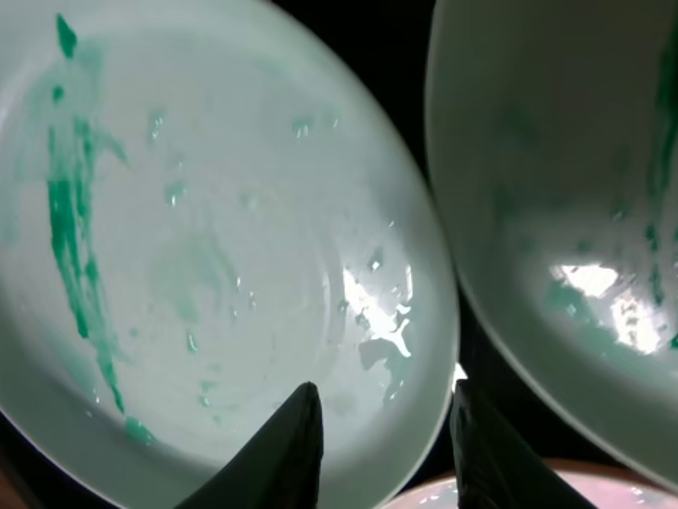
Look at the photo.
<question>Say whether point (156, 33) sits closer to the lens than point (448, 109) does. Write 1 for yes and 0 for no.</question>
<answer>0</answer>
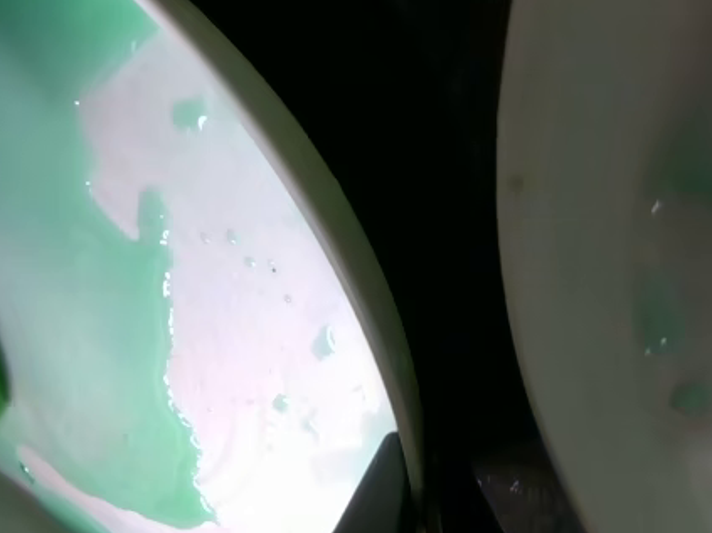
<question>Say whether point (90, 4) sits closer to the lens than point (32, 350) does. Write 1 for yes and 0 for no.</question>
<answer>1</answer>
